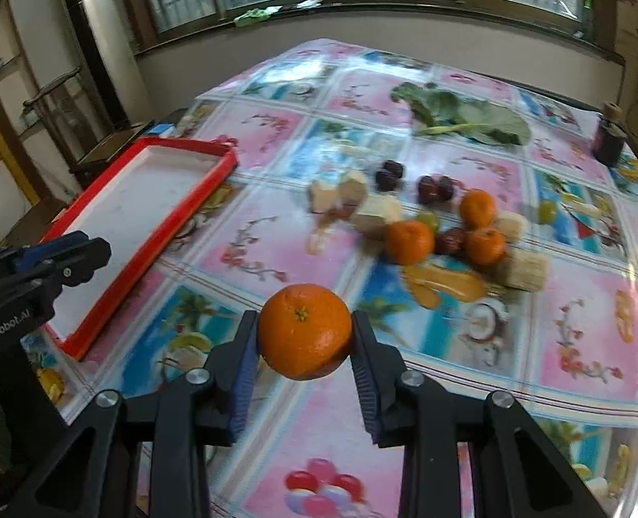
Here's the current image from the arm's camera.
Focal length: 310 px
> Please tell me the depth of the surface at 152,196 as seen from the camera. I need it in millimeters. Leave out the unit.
349
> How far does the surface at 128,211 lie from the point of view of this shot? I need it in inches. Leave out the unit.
13.3
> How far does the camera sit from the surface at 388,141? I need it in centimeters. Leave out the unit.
36.0
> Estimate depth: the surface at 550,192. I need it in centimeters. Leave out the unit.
27.2
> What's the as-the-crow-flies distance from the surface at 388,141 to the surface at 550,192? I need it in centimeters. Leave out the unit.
21.2
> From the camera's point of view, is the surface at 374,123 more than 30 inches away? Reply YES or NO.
NO
